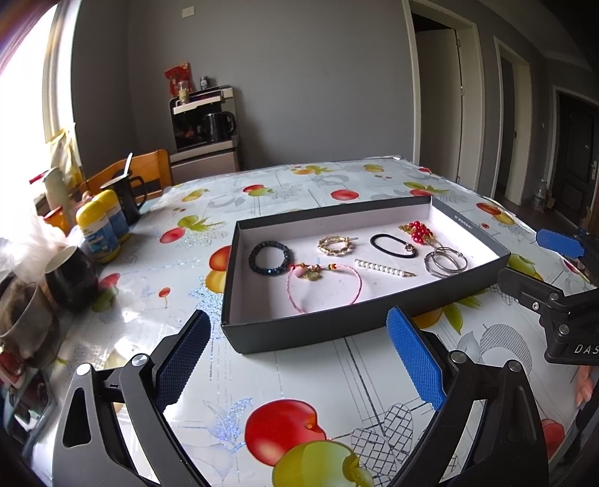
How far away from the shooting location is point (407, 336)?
8.3 cm

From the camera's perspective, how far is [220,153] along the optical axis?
102.3 cm

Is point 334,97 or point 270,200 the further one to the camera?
point 334,97

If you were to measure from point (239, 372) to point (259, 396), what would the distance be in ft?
0.09

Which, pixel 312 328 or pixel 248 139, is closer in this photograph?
pixel 312 328

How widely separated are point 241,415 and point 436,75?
98.63 inches

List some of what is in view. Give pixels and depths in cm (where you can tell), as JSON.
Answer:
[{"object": "pearl hairpin", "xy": [384, 269], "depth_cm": 23.6}, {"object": "pink cord bracelet", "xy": [326, 287]}, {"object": "shallow dark box lid", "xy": [300, 333], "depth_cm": 16.2}, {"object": "black bead bracelet", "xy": [270, 257]}, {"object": "gold ring-shaped clip", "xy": [335, 246]}, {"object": "black hair tie", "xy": [393, 245]}]

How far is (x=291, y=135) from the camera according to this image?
1.35 meters

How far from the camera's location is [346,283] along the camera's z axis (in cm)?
22.7

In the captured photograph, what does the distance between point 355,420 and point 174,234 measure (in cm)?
38.3

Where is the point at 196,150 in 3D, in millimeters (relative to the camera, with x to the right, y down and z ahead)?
(-511, -480, 990)

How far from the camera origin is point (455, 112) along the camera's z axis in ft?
5.29

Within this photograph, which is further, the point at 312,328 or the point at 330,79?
the point at 330,79

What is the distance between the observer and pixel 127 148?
101.3cm

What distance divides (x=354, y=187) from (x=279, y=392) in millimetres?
425

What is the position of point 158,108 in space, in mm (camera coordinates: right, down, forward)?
(-893, -878, 1058)

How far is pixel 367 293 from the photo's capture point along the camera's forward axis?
0.21 metres

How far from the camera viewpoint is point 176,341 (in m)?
0.08
